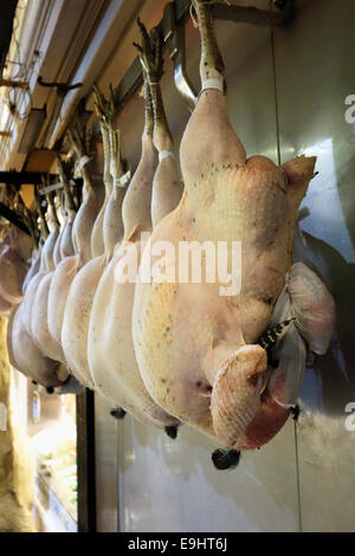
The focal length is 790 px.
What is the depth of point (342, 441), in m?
1.177
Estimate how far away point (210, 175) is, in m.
1.070
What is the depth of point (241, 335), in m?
1.031
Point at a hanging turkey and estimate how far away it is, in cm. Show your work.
Pixel: (127, 254)
Opposite edges: (120, 403), (159, 38)
Span in the image = sqrt((159 - 120)**2 + (403 - 38)**2) = 367 px
Physical span ~ 58.0 cm
Distance = focal length * physical span / span in the image = 790 * 58.0 / 367 = 124.9 cm
